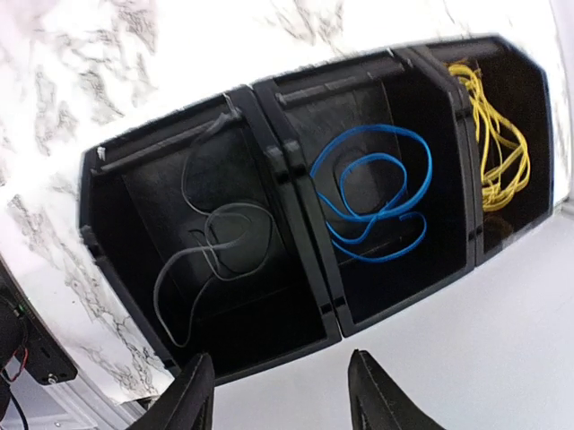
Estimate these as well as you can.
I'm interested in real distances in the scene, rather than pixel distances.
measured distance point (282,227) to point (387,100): 0.136 m
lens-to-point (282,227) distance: 0.222 m
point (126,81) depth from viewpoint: 0.195 m
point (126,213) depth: 0.202 m
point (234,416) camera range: 0.298 m
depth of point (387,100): 0.235 m
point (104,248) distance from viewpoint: 0.154 m
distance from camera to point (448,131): 0.177 m
